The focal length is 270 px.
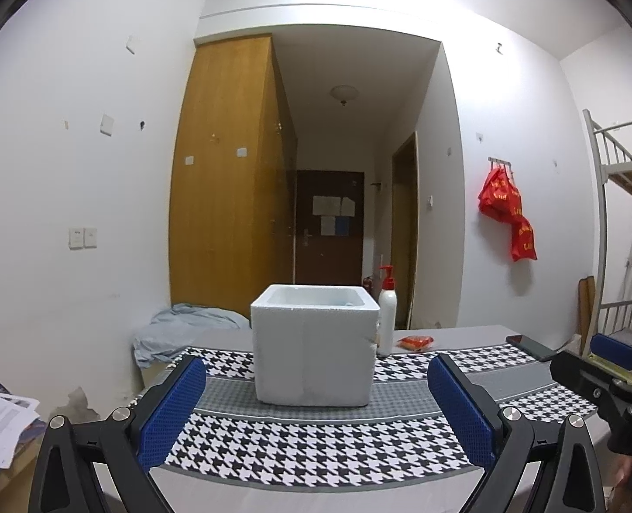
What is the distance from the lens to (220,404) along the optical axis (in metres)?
0.351

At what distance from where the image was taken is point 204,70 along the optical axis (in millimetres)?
1486

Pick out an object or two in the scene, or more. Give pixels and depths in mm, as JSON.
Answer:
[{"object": "white foam box", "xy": [314, 345], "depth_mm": 353}, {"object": "houndstooth table runner", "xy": [314, 446], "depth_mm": 274}]

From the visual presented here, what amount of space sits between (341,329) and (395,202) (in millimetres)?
2830

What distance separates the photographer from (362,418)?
1.091 feet

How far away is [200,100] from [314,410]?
1.917 m

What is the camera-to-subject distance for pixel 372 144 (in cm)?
396.2

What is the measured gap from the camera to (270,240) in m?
2.140

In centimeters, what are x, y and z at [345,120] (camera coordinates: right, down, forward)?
(39.3, -181.5, 324.0)

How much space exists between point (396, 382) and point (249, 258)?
1.280 m

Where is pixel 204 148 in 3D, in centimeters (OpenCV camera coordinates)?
(-71.0, -70.8, 152.6)

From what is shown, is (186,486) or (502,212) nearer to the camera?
(186,486)

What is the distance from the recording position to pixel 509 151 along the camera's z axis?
138.8 cm

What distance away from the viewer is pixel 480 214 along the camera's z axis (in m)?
1.421

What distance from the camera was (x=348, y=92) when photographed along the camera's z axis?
2417 mm

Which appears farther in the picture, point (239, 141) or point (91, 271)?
point (239, 141)

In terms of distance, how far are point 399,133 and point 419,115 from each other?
650 millimetres

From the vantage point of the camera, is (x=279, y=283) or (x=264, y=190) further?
(x=279, y=283)
